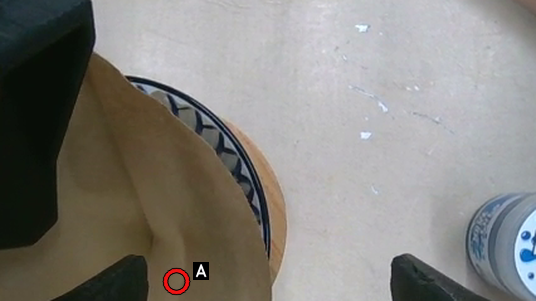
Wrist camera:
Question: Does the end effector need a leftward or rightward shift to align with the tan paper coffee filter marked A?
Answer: Left.

